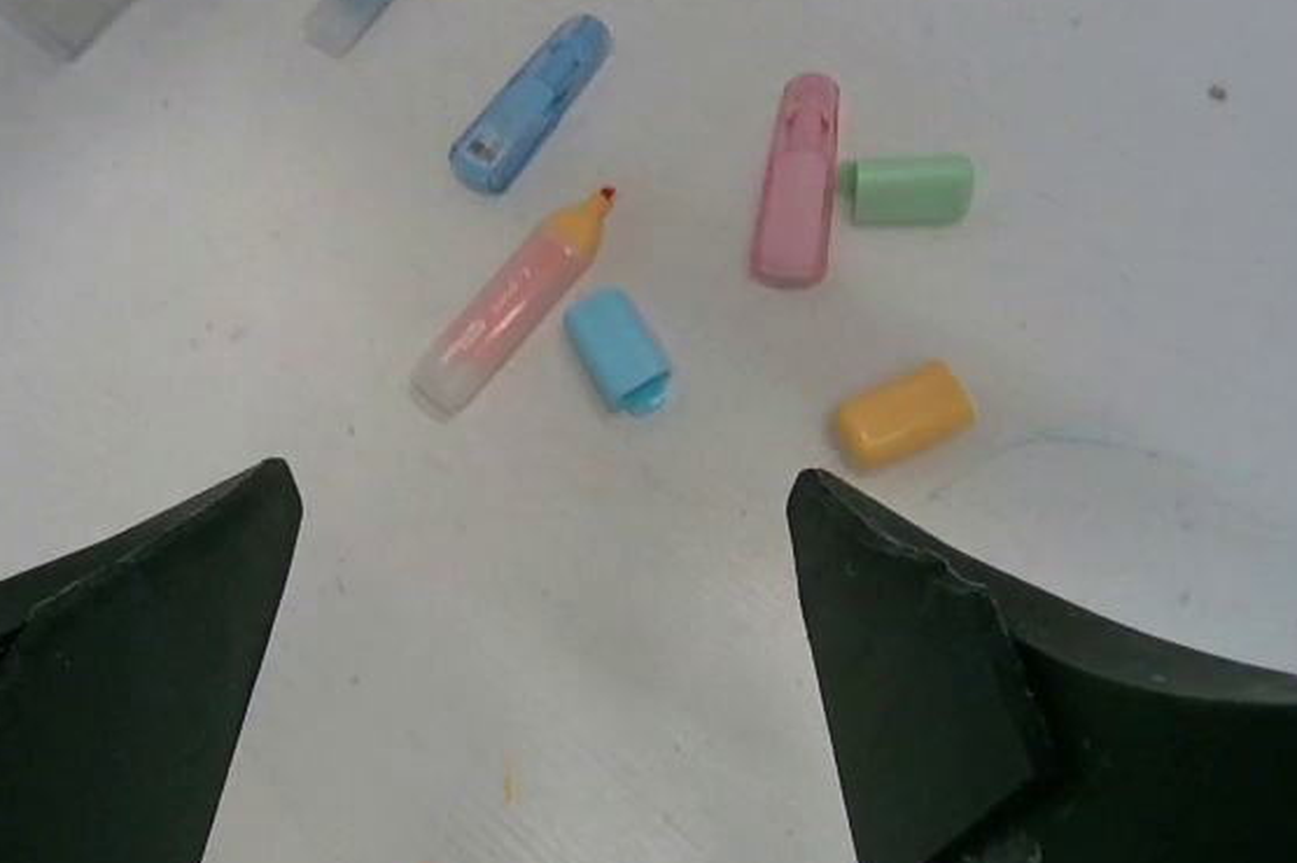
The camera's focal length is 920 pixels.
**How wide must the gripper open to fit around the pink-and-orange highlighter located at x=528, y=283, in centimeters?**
2.2

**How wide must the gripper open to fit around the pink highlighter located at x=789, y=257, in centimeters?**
2.4

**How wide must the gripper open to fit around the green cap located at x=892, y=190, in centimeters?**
2.2

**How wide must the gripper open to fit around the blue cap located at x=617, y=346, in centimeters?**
2.5

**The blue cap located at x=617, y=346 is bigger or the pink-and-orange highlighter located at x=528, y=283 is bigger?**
pink-and-orange highlighter

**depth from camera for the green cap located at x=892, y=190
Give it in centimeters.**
31.4

